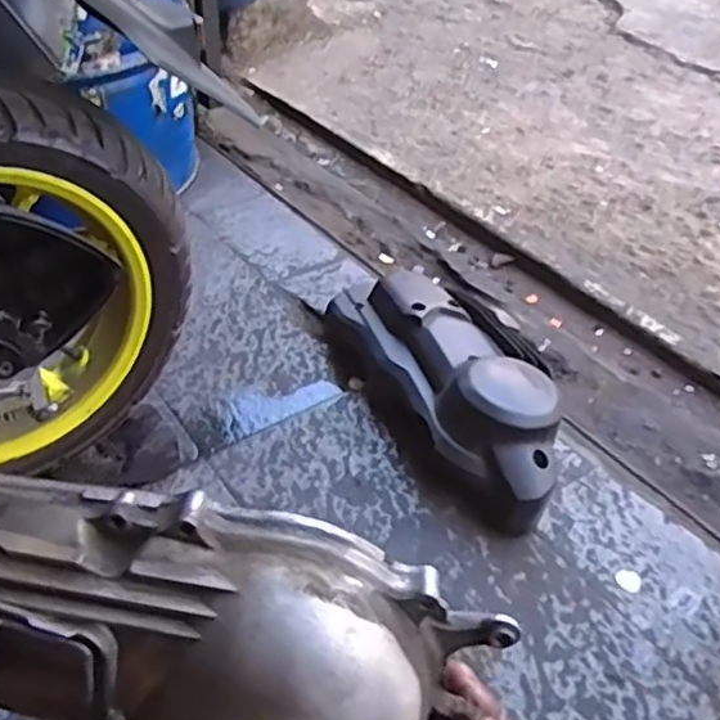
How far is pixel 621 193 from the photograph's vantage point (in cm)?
170.7

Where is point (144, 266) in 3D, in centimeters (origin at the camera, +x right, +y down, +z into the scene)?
(-23.6, -10.2, 80.1)

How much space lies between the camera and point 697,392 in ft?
4.315

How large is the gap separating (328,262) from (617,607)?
0.742 m

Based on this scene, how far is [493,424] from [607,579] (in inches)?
8.60

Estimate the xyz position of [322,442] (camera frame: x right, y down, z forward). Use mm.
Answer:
(-58, 116, 1075)

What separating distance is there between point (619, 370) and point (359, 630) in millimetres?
1060

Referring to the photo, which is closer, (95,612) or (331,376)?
(95,612)

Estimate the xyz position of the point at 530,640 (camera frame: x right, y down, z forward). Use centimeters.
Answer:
(18.1, 30.8, 88.9)

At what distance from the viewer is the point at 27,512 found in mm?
345

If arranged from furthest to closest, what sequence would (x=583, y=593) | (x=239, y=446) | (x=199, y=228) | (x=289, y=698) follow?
(x=199, y=228), (x=239, y=446), (x=583, y=593), (x=289, y=698)

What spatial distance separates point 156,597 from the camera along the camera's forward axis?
1.097 feet

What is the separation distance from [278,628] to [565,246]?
1.322m

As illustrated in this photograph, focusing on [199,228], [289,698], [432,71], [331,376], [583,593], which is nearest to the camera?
[289,698]

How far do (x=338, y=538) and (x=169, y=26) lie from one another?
1.652 ft

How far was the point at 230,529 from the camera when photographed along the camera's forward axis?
14.03 inches

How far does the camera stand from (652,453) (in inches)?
45.96

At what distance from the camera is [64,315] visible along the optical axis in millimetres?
628

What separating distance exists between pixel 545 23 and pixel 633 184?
860 millimetres

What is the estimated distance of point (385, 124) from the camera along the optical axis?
1885 millimetres

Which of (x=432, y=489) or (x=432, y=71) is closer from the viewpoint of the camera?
(x=432, y=489)

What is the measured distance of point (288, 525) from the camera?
0.361 metres

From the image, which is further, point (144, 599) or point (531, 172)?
point (531, 172)
